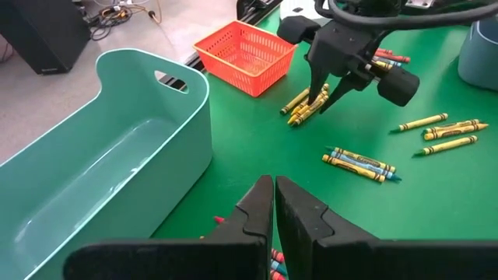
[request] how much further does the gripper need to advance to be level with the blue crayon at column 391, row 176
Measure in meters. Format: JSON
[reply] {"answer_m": 0.184}
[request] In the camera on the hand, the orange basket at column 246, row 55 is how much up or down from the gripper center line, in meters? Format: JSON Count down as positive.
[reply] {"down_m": -0.047}
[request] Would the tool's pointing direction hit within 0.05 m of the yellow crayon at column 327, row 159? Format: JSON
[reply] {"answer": false}
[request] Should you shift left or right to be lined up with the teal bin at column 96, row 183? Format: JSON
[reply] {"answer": "left"}
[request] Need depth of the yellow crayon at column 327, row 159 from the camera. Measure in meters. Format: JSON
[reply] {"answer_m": 0.335}
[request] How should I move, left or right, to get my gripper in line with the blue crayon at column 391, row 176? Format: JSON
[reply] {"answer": "right"}
